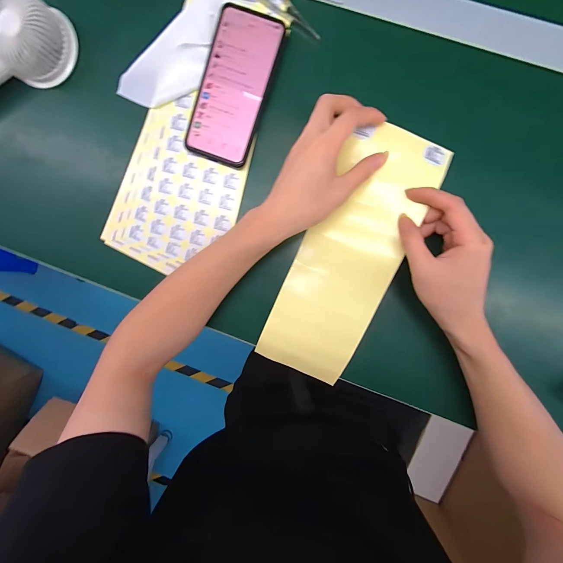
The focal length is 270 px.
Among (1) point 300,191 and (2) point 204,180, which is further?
(2) point 204,180

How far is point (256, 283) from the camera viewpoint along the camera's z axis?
329mm

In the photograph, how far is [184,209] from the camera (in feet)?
1.111

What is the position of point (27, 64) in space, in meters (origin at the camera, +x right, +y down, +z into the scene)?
(-0.301, -0.258, 0.324)

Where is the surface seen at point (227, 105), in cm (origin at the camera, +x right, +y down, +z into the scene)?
(-6.1, -19.9, 30.9)

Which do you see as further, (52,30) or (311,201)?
(52,30)

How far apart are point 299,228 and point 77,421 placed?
29.4cm

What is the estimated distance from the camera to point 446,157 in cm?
28.1

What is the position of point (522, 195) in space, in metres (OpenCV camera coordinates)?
(0.438, -0.156, 0.496)

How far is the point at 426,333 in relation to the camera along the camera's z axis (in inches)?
13.19

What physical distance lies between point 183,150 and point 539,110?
579 mm

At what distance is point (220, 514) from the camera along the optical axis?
38.2 centimetres

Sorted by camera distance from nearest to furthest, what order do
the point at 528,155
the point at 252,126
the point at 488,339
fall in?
the point at 488,339
the point at 252,126
the point at 528,155

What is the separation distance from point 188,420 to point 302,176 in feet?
4.432

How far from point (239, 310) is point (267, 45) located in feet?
0.978

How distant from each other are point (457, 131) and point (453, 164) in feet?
0.221

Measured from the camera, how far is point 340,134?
0.252 meters

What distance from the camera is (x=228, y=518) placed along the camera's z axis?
0.384 metres

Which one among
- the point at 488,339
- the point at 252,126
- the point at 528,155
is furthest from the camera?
the point at 528,155

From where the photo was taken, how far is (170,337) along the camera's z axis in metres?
0.323

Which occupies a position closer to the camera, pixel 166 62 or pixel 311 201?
pixel 311 201

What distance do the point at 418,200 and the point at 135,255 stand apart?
1.111 feet

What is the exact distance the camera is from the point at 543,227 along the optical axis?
463 millimetres
